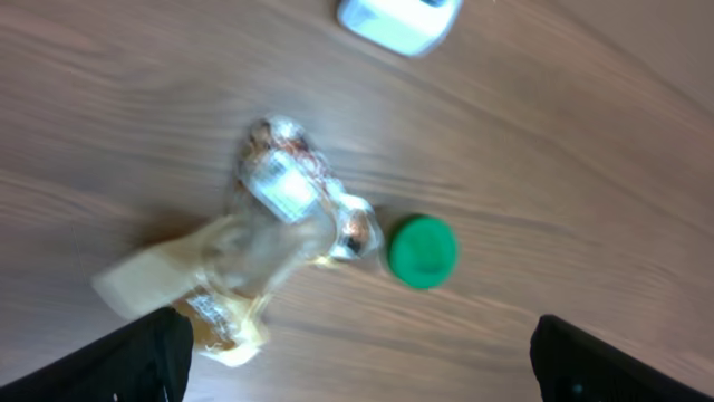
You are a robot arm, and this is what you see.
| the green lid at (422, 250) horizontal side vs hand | Right |
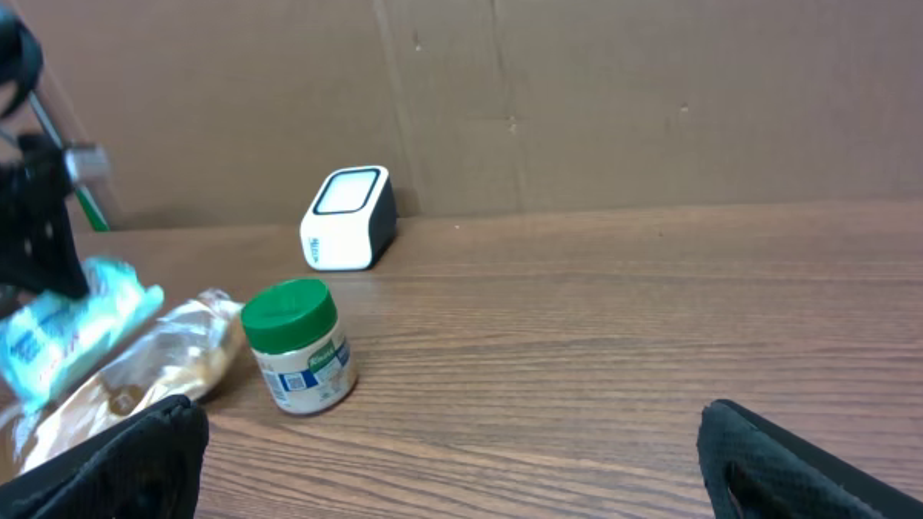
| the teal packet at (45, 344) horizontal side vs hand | Left |
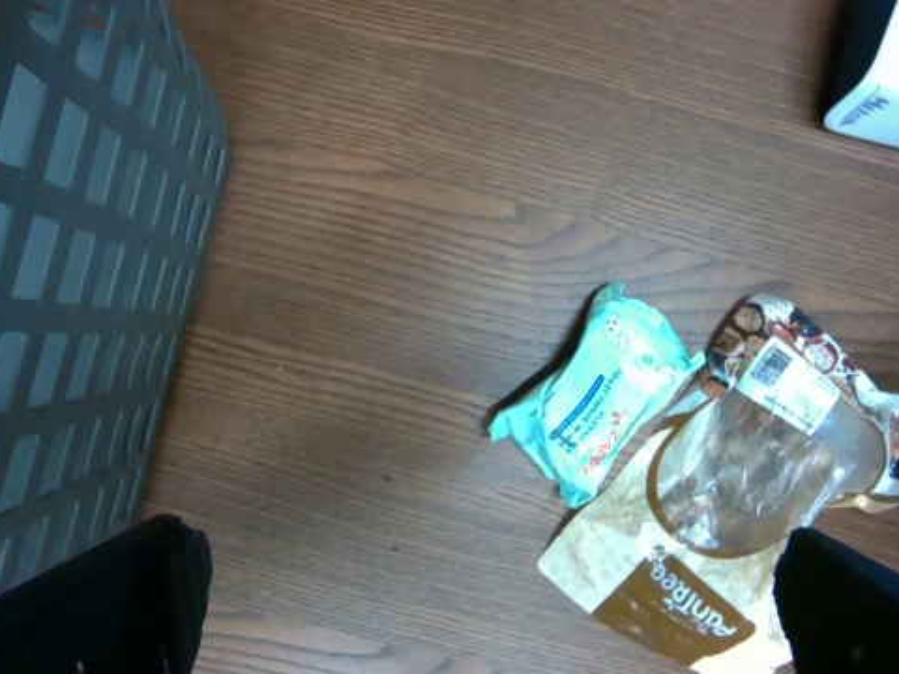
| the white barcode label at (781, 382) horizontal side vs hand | Right |
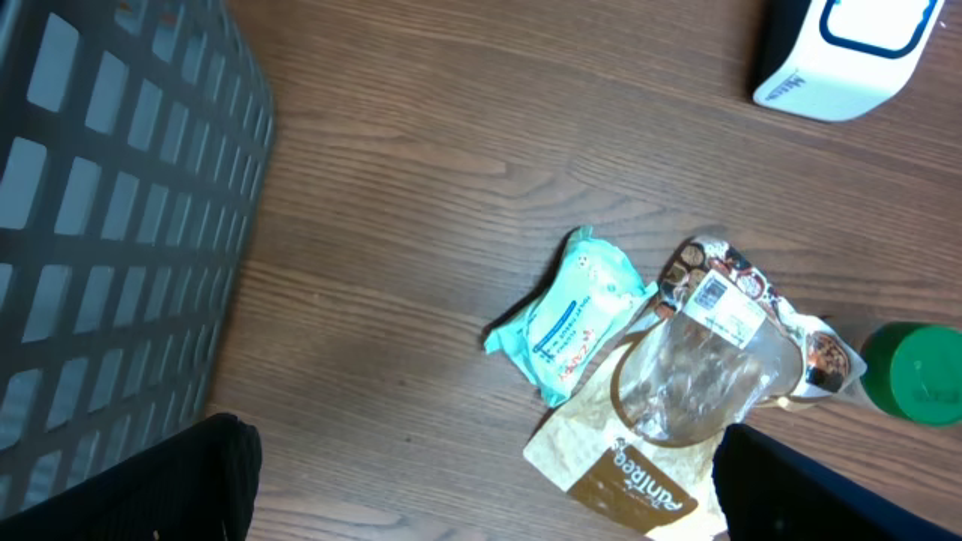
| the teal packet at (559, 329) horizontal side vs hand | Right |
